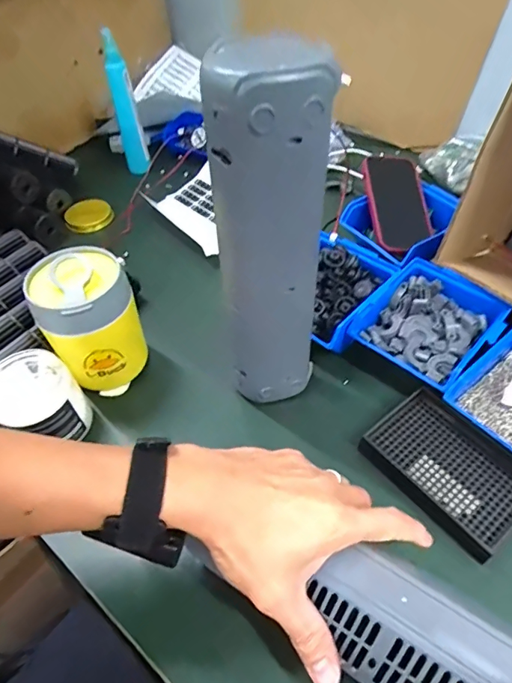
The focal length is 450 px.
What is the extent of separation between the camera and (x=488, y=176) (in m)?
0.456

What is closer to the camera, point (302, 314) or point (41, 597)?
point (302, 314)

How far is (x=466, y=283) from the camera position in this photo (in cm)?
49.3

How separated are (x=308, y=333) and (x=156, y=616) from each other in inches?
11.03

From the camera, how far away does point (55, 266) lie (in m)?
0.424

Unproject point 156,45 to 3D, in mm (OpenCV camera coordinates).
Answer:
(-233, -696, 1052)

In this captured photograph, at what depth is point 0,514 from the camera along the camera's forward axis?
0.798ft

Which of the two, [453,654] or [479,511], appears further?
[479,511]

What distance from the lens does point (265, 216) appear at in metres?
0.313

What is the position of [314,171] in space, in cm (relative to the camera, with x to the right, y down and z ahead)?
(3.8, -11.1, 29.1)

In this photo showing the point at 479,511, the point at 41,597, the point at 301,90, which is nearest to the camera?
the point at 301,90

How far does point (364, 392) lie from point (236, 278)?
0.205 m

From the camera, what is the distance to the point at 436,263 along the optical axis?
50.9cm

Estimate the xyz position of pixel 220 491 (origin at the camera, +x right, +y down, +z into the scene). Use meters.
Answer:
(-0.021, 0.090, 0.270)

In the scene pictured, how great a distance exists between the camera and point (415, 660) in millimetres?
265

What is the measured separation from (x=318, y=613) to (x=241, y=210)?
0.269 metres

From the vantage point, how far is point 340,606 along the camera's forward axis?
284 millimetres

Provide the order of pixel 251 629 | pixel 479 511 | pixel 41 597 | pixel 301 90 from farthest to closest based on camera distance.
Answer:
pixel 41 597 > pixel 479 511 > pixel 251 629 > pixel 301 90

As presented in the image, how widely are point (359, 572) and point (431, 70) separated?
756mm

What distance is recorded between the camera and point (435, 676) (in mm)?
260

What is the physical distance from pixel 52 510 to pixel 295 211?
24.0cm

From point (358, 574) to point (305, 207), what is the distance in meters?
0.244

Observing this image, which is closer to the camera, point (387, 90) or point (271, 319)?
point (271, 319)
